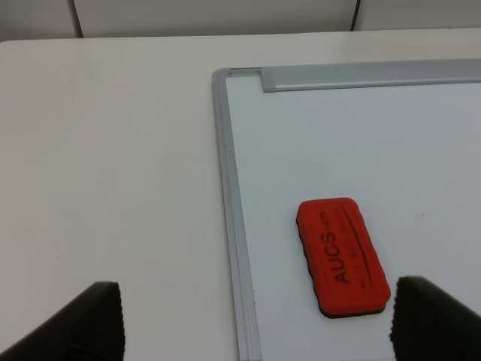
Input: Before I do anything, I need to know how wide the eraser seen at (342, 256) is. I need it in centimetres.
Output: ~5.9 centimetres.
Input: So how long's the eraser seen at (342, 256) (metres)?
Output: ~0.113 metres.
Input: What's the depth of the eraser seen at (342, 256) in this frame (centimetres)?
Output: ~39.8 centimetres.
